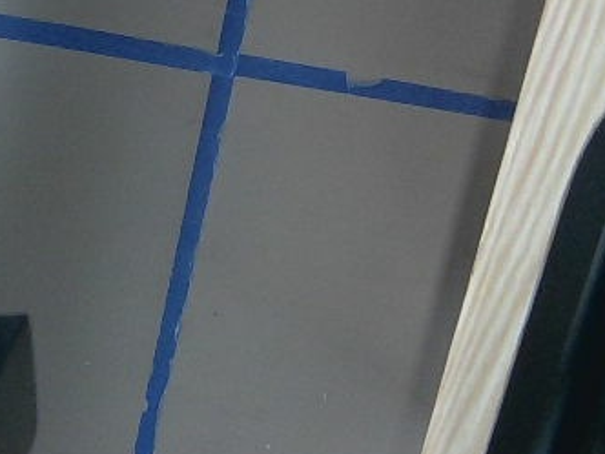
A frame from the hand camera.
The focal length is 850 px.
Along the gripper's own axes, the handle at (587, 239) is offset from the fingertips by 41 mm to the right, 30 mm up and 30 mm back.
